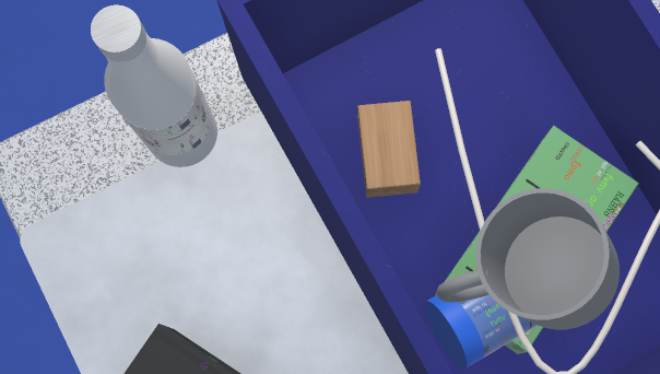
**Question:** I want to know how far the block at (388, 149) is from the camera. Reply in plain English.
**Answer:** The block at (388, 149) sits about 763 mm away.

**Question:** I want to know how far point (297, 2) is from the camera. Reply in plain English.
**Answer:** Point (297, 2) sits about 694 mm away.

**Question:** I want to know how far point (346, 54) is from the camera. Reply in plain English.
**Answer:** Point (346, 54) sits about 817 mm away.

**Question:** I want to know how far the bottle at (154, 89) is from the camera. Reply in plain English.
**Answer:** The bottle at (154, 89) sits about 641 mm away.

**Question:** I want to know how far point (539, 265) is from the camera. Reply in plain English.
**Answer:** Point (539, 265) sits about 655 mm away.

